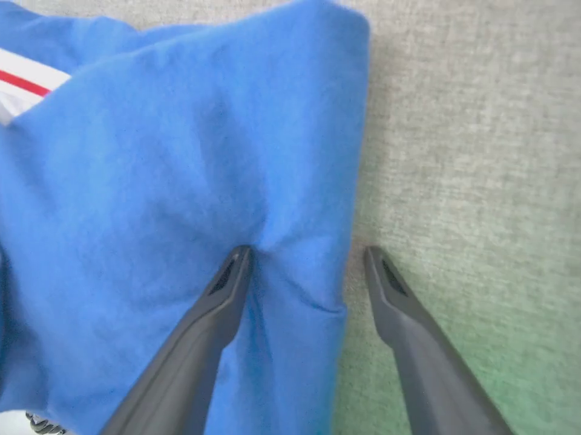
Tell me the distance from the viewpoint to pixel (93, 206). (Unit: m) Close to 0.104 m.
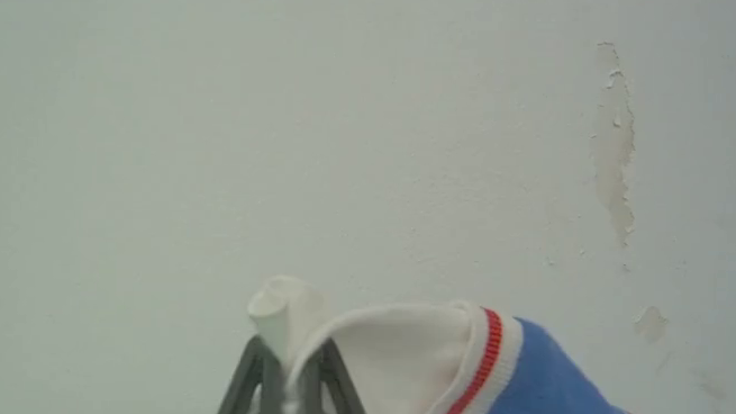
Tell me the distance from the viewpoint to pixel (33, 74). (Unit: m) Close to 0.171 m.
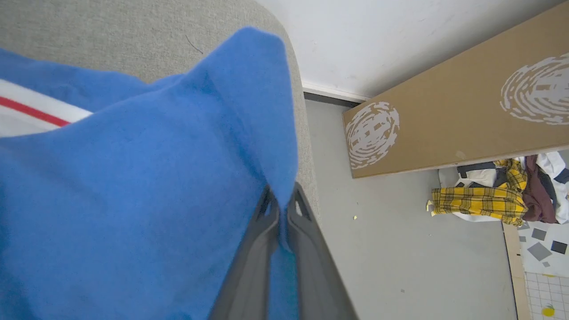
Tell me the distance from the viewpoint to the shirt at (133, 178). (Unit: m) Close to 0.135 m.
